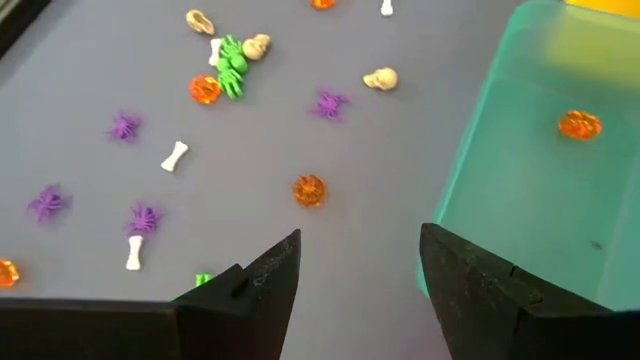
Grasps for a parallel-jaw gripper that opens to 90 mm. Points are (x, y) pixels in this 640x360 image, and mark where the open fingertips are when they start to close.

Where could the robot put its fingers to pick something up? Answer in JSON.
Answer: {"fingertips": [[538, 123], [610, 135]]}

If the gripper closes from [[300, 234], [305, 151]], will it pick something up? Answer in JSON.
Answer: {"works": true}

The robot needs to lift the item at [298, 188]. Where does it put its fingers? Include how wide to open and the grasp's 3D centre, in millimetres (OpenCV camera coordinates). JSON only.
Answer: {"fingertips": [[303, 225], [314, 159]], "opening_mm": 50, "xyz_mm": [-10, 6, 240]}

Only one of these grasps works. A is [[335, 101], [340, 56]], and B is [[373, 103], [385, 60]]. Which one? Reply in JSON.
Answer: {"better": "B", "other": "misses"}

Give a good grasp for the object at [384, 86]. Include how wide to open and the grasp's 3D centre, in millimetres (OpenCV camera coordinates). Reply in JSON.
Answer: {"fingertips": [[376, 101], [382, 63]], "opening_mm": 34, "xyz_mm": [45, -80, 255]}

